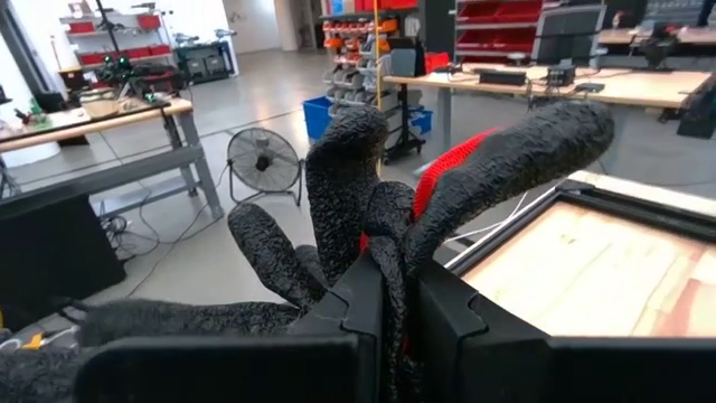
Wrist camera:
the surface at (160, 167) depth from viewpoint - 232.1 cm
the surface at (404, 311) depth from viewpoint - 8.6 cm
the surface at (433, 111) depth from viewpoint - 393.8 cm
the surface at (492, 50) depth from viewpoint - 491.0 cm
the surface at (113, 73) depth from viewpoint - 242.4 cm
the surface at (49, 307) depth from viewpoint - 186.4 cm
